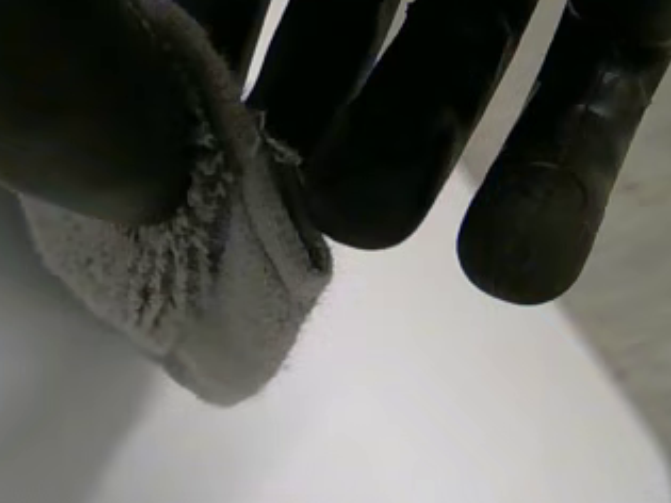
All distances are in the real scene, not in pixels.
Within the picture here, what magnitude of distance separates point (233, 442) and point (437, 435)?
16.5 centimetres

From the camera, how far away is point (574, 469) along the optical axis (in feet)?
1.980

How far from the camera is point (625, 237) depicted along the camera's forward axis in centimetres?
72.7

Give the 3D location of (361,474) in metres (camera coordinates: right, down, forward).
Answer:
(0.013, 0.112, 0.418)

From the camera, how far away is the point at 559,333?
2.382 ft

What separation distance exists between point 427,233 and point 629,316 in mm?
215

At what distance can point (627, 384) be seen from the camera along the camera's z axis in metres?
0.755

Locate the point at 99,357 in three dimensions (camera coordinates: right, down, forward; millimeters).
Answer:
(-98, 44, 341)

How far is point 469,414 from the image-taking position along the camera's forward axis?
0.535 m

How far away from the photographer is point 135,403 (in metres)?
0.341

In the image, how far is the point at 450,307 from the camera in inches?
23.80

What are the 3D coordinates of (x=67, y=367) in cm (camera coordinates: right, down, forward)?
(-10.7, 4.6, 32.6)

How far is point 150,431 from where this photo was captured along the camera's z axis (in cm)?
33.8

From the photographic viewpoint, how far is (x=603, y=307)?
0.748m
